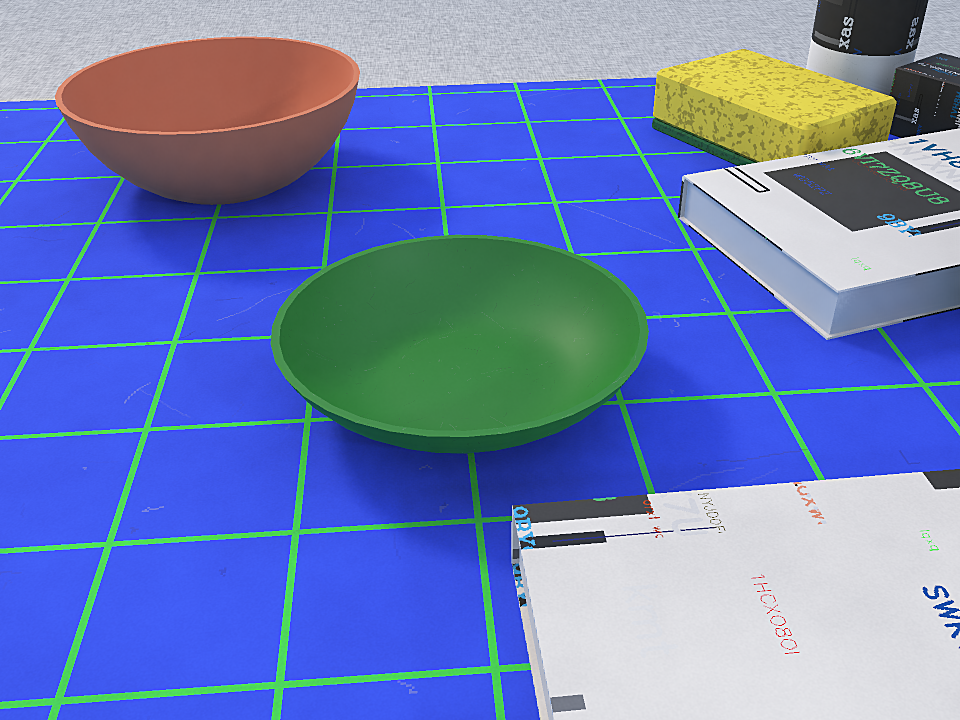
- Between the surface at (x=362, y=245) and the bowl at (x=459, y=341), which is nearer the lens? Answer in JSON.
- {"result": "bowl at (x=459, y=341)"}
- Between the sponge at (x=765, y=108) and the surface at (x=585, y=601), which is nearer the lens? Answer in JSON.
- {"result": "surface at (x=585, y=601)"}
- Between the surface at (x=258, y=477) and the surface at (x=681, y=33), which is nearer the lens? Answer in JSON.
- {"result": "surface at (x=258, y=477)"}
